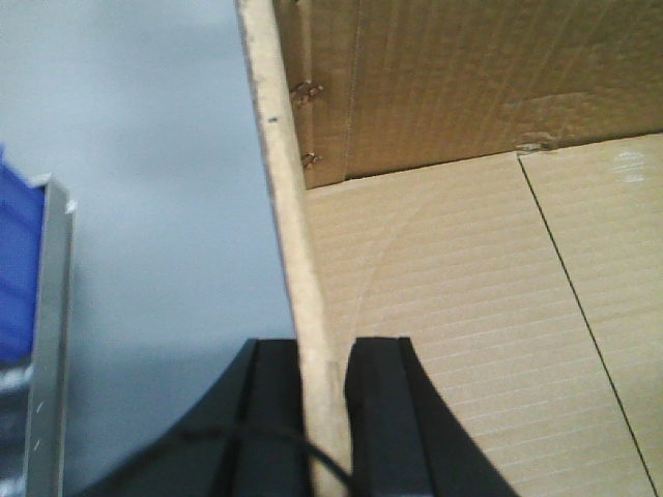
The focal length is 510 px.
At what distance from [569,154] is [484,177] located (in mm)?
59

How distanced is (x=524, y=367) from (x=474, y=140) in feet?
0.434

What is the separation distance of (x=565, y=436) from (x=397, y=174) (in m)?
0.170

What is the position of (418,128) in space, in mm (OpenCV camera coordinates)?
(55, -54, 285)

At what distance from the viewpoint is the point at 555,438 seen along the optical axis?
0.264 meters

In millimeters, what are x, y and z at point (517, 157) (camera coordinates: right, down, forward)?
(127, -44, 330)

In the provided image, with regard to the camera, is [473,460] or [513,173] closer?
[473,460]

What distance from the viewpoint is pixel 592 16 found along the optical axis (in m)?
0.229

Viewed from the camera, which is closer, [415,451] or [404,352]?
[415,451]

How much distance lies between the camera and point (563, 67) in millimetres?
260

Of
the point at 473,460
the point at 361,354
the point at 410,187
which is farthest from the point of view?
the point at 410,187

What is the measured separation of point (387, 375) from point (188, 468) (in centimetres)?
3.9

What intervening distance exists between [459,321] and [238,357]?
0.205m

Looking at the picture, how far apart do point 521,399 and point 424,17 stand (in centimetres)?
19.7

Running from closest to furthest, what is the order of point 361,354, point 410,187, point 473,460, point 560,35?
1. point 473,460
2. point 361,354
3. point 560,35
4. point 410,187

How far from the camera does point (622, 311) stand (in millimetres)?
290

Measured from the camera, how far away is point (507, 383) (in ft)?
0.900

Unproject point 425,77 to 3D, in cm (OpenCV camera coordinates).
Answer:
(5.1, -7.2, 24.9)

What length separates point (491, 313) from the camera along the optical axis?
0.288 m

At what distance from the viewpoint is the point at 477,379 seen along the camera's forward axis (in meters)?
0.274

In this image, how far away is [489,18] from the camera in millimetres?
222

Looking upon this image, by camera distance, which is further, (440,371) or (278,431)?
(440,371)

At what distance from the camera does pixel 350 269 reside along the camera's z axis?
295mm
